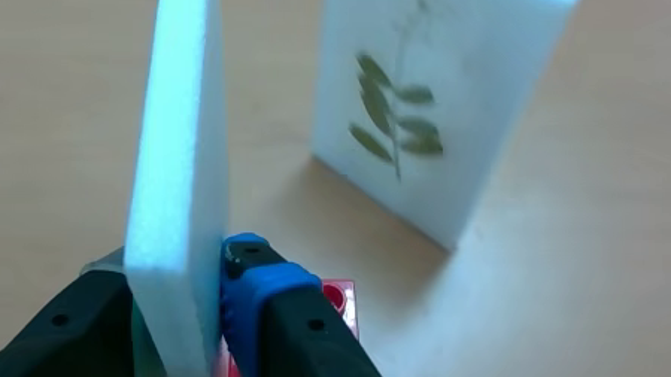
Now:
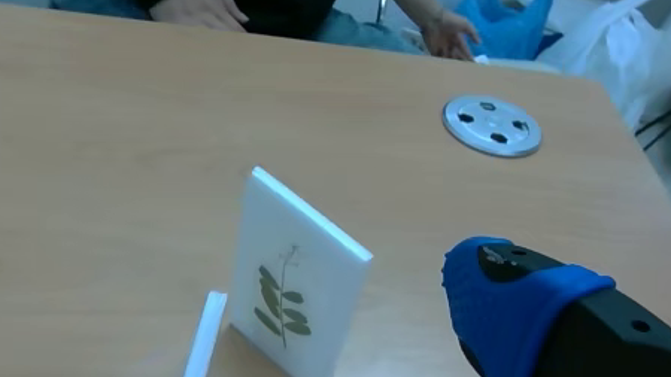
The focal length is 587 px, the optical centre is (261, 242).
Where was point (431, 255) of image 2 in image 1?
[587, 45]
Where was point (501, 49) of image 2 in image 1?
out of view
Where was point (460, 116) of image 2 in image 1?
out of view
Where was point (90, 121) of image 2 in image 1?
out of view
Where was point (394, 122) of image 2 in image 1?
out of view
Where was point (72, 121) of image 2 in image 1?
out of view
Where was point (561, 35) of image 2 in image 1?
out of view
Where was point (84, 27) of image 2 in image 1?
out of view
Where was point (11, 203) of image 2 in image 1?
[10, 24]
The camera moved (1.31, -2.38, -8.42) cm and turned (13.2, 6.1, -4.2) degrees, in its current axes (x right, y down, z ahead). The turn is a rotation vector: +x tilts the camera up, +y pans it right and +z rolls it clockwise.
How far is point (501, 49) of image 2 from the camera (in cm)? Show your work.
In image 1: out of view, so can't triangulate
Estimated depth ≈ 136.8 cm
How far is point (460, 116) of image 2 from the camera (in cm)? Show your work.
In image 1: out of view, so can't triangulate
Estimated depth ≈ 48.4 cm
